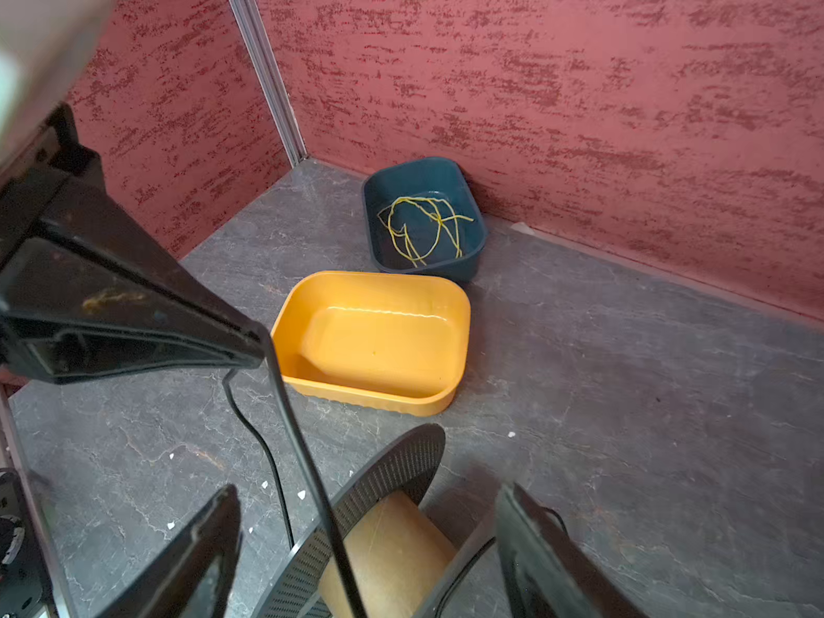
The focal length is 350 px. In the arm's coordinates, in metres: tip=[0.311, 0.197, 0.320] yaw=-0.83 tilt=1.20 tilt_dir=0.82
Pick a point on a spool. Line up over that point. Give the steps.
Spool: pixel (387, 547)
Spot straight below the gripper: (415, 580)
Offset right in the picture: about -0.016 m
Offset up in the picture: about 0.016 m
Picture right, in the arm's axes = (cos(yaw), sin(yaw)) = (cos(-0.83), sin(-0.83)) = (0.675, -0.738)
Picture up, in the arm's axes = (-sin(yaw), cos(yaw)) = (0.738, 0.675)
Move = offset right * picture right + offset up * picture up = -0.016 * (0.675, -0.738) + 0.016 * (0.738, 0.675) = (0.001, 0.023) m
New position = tip + move = (0.311, 0.197) + (0.001, 0.023) = (0.312, 0.220) m
Distance to move = sqrt(0.001^2 + 0.023^2) = 0.023 m
Lined up before the move (within 0.02 m)? 0.023 >= 0.02, so no
